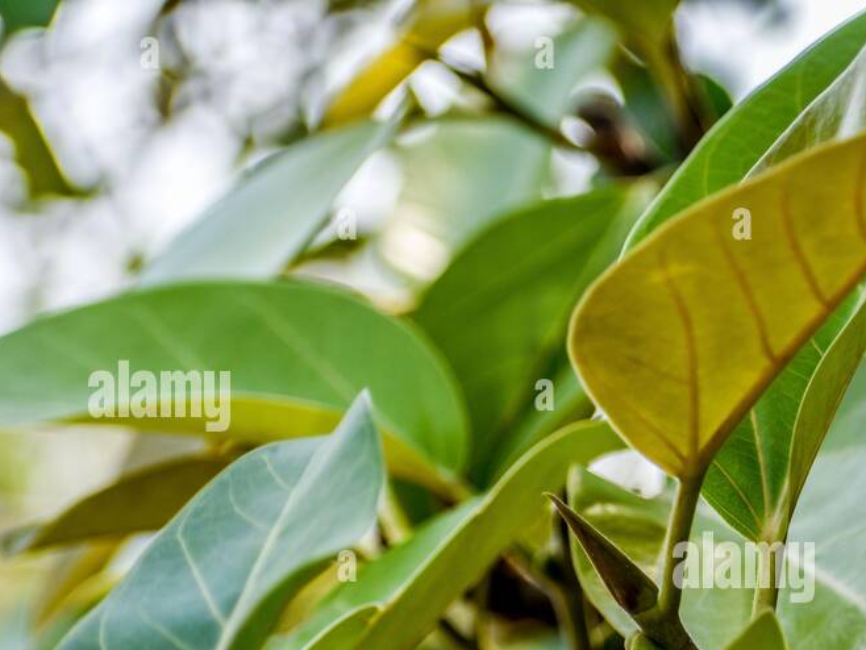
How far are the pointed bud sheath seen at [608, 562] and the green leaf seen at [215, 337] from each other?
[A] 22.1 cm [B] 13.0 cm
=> [A]
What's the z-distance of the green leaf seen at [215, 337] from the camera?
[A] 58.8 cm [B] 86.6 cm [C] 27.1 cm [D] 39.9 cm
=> [A]
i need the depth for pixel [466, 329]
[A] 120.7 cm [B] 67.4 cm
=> [B]
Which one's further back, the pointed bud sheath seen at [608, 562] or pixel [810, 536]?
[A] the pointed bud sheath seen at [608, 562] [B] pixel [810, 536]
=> [B]
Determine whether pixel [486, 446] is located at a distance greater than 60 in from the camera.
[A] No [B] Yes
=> [A]
